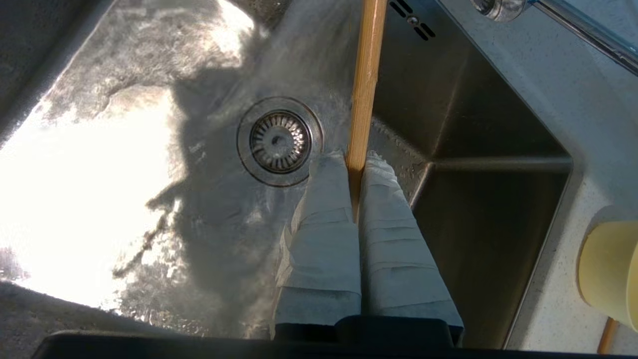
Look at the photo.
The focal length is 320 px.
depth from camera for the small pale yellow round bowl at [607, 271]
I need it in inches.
Approx. 12.7 inches

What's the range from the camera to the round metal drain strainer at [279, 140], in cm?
Approx. 41.9 centimeters

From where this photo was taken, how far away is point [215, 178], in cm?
Approx. 38.5 centimeters

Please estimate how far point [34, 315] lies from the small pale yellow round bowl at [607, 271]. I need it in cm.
Approx. 57.1 centimeters

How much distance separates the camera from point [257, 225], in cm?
Approx. 41.0 centimeters

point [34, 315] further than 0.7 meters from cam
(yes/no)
No

